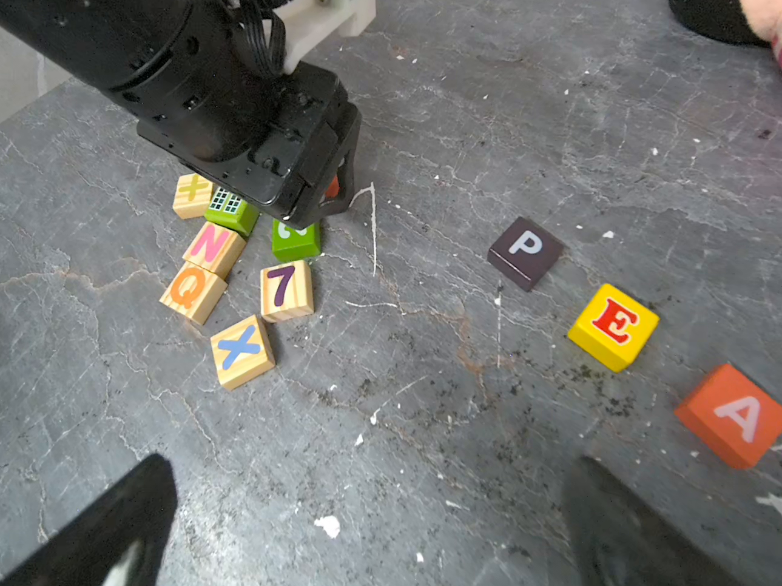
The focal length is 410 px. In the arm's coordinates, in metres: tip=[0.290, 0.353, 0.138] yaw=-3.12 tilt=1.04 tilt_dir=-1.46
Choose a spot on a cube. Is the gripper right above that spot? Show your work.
Cube: at (734, 414)
Spot straight below the gripper: (416, 496)
Offset right in the picture ≈ 0.144 m
Offset up in the picture ≈ 0.029 m
Picture right, in the arm's axes = (cos(yaw), sin(yaw)) = (cos(-3.12), sin(-3.12)) = (-1.000, -0.022)
Picture up, in the arm's axes = (-sin(yaw), cos(yaw)) = (0.022, -1.000)
Move = offset right × picture right + offset up × picture up = 0.144 × (-1.000, -0.022) + 0.029 × (0.022, -1.000) = (-0.143, -0.032) m
New position = tip + move = (0.290, 0.353) + (-0.143, -0.032) = (0.147, 0.321) m
Length of the move = √((-0.143)² + (-0.032)²) = 0.147 m
Lined up (within 0.02 m)? 0.147 ≥ 0.02, so no
